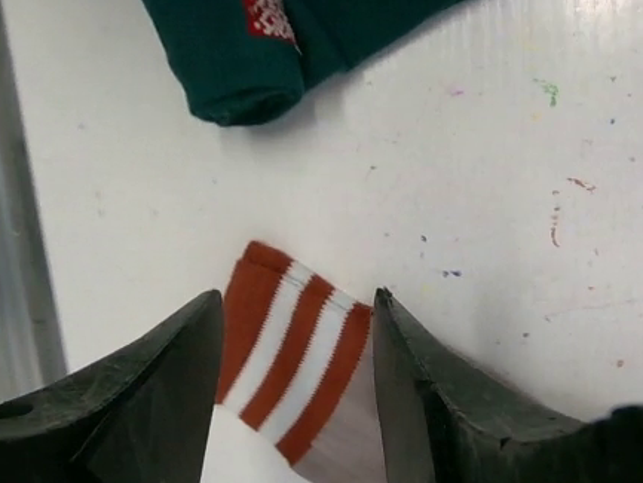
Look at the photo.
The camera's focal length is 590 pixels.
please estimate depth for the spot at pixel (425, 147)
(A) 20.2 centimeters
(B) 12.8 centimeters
A

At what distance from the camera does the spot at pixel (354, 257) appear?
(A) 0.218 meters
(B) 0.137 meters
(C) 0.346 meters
A

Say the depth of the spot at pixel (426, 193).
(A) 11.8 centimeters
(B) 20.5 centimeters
B

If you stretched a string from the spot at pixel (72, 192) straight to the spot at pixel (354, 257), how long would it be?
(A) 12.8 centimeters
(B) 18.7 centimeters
A

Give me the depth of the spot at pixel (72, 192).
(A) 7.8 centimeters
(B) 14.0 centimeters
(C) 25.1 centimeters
C

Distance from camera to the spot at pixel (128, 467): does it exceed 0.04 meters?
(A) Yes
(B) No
A

